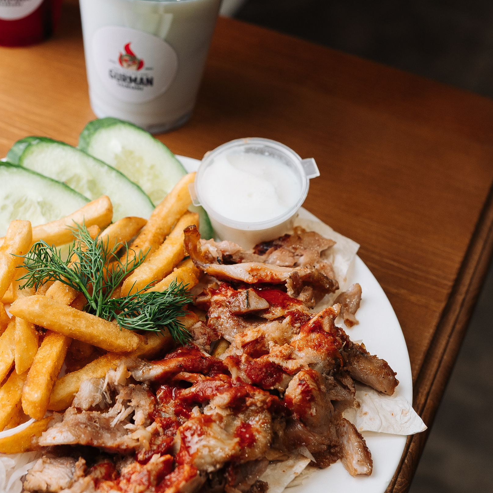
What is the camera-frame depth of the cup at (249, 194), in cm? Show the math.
Opposite edges: (273, 141), (224, 239)
Physical size across the line of sight ~ 5.3 cm
Size in the image = sqrt((273 - 224)**2 + (239 - 141)**2) = 110 px
Focal length ~ 1140 px
Depth = focal length * physical size / size in the image = 1140 * 5.3 / 110 = 54.9 cm
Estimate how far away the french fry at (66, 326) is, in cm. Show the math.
Opposite edges: (14, 301), (137, 347)
Physical size across the line of sight ~ 5.5 cm
Size in the image = sqrt((137 - 14)**2 + (347 - 301)**2) = 131 px
Depth = focal length * physical size / size in the image = 1140 * 5.5 / 131 = 47.9 cm
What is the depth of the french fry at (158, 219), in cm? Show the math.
Opposite edges: (193, 172), (131, 253)
Physical size across the line of sight ~ 4.8 cm
Size in the image = sqrt((193 - 131)**2 + (253 - 172)**2) = 102 px
Depth = focal length * physical size / size in the image = 1140 * 4.8 / 102 = 53.6 cm
